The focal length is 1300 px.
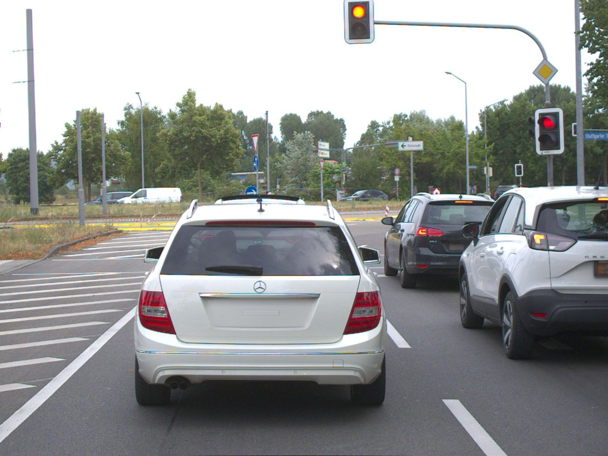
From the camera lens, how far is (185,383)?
8.52m

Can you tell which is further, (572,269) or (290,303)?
(572,269)

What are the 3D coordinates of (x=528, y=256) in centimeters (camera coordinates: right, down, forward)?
(203, 25, 1177)

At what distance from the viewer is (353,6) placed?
27.8m

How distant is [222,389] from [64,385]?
6.41 ft

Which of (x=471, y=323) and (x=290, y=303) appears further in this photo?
(x=471, y=323)

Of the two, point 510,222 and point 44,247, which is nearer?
point 510,222

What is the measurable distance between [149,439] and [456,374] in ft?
12.1

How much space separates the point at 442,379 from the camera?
10791mm

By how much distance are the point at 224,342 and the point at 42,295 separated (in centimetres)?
1091

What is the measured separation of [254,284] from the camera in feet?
27.3

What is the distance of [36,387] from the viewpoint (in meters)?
10.2

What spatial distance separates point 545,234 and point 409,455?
447cm

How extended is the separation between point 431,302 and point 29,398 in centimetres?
908

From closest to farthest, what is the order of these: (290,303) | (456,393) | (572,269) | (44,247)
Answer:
(290,303), (456,393), (572,269), (44,247)

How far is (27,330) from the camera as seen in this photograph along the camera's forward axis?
14076 millimetres

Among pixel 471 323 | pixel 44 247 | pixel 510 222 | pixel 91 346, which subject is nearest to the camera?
pixel 91 346

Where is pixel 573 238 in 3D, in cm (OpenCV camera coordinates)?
(237, 9, 1144)

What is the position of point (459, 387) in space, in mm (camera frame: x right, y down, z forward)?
(1229, 1251, 10275)

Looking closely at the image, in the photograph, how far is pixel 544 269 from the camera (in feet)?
37.4

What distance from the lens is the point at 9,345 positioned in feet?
42.2

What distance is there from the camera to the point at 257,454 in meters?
7.77

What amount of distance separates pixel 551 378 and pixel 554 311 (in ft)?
2.47
